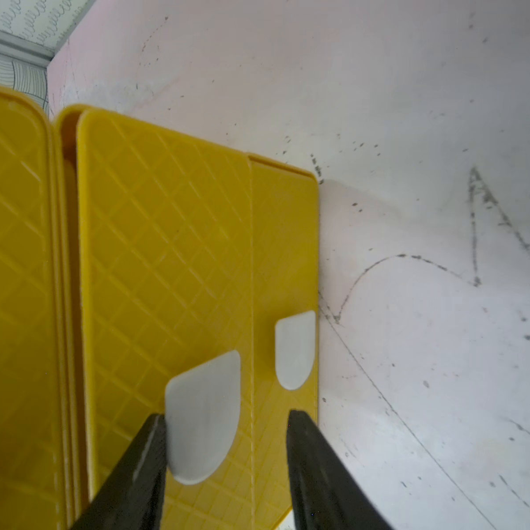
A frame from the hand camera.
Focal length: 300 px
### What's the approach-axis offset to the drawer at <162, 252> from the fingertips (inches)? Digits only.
1.1

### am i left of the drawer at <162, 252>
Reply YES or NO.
NO

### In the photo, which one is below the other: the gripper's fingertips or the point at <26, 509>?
the point at <26, 509>

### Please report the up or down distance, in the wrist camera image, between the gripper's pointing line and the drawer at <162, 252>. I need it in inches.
up 1.8

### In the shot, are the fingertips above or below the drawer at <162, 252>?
below

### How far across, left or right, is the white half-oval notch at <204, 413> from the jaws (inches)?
left 0.3

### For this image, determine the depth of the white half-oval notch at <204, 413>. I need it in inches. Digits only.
4.2

